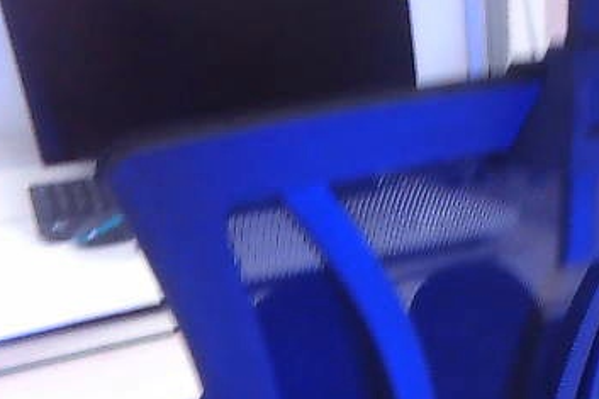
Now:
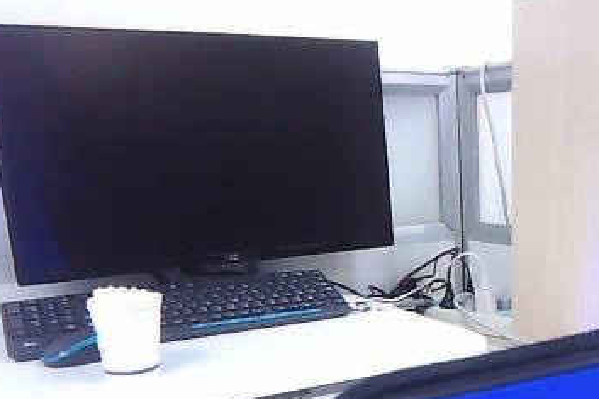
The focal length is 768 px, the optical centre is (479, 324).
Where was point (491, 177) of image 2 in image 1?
[522, 42]
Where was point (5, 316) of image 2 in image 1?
[34, 199]
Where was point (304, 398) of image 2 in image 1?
hidden
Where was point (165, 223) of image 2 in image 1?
[185, 98]
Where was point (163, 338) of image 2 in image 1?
hidden
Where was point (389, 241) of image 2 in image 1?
hidden
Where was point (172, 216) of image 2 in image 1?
[192, 91]
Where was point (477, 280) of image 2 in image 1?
hidden
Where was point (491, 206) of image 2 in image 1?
hidden
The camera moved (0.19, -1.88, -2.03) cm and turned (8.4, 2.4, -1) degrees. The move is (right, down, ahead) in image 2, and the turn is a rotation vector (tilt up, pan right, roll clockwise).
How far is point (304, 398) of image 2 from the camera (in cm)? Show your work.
Same point in image 1: hidden, so can't triangulate
Depth ≈ 91.2 cm
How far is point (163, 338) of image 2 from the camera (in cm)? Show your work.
Same point in image 1: hidden, so can't triangulate
Depth ≈ 104.0 cm
